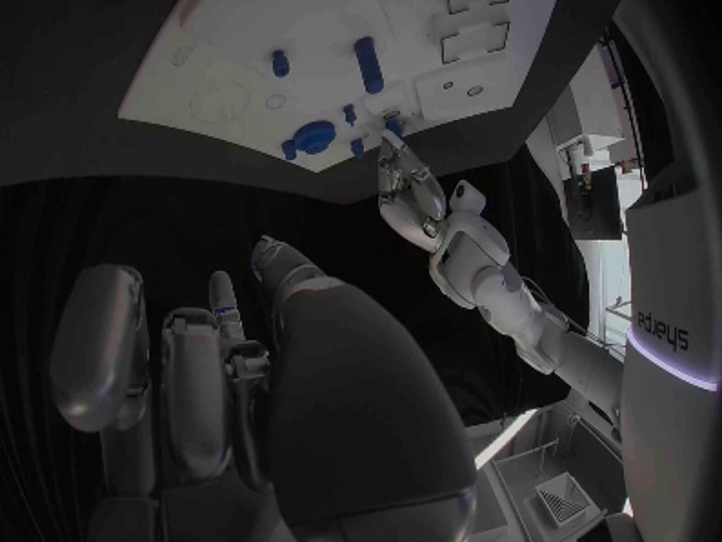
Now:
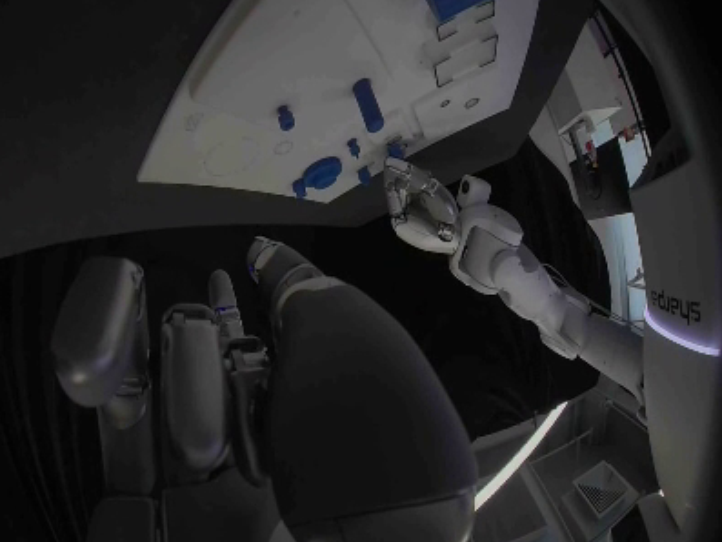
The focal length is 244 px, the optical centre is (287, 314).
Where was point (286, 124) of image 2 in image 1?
[280, 70]
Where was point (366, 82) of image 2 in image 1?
[369, 41]
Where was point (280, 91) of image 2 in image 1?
[278, 35]
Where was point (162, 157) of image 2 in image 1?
[146, 92]
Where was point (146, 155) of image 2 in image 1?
[129, 88]
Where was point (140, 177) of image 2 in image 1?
[122, 112]
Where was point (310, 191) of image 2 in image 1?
[300, 155]
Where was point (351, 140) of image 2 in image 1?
[348, 106]
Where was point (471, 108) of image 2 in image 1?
[474, 97]
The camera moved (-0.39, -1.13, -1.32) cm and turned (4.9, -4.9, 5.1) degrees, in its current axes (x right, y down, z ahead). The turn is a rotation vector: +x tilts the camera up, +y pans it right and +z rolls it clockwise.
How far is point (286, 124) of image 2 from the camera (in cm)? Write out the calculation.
In image 1: (280, 70)
Lens distortion: too large to triangulate
Estimated depth ≈ 17.8 cm
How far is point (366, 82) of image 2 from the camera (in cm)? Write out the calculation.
In image 1: (369, 41)
Lens distortion: too large to triangulate
Estimated depth ≈ 16.5 cm
